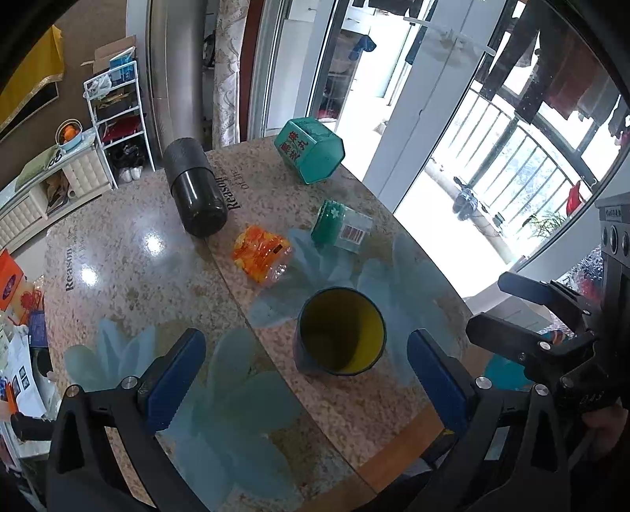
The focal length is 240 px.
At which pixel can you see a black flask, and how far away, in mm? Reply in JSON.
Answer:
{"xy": [195, 193], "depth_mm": 297}

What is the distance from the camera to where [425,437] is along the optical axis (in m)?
0.244

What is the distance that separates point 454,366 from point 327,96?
211.0cm

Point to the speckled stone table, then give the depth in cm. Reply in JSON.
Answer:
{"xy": [130, 275], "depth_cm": 28.1}

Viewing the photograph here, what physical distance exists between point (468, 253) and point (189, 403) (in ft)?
6.886

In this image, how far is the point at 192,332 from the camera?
0.100 metres

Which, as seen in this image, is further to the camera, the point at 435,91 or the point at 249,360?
the point at 435,91

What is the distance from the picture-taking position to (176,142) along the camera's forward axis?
33.1 centimetres

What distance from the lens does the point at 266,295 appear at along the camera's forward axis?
1.032ft

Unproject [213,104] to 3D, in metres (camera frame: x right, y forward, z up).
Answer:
(-0.607, 1.193, 0.990)

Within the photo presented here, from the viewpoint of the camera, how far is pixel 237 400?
9.37 inches

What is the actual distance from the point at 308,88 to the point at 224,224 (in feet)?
2.994

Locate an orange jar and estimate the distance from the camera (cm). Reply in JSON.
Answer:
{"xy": [259, 252], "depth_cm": 27.3}

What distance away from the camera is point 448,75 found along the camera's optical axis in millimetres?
423

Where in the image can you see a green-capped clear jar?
(342, 228)

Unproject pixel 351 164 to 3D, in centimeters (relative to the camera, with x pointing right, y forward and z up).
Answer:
(33.5, 186.3, 80.8)

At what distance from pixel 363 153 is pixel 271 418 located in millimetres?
2189

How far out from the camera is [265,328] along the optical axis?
291 millimetres

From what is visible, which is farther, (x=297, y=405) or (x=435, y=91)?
(x=435, y=91)

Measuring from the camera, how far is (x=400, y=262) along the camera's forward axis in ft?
1.286

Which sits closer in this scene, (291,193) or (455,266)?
(291,193)

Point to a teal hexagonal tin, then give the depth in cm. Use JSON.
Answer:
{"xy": [310, 151], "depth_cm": 37.2}
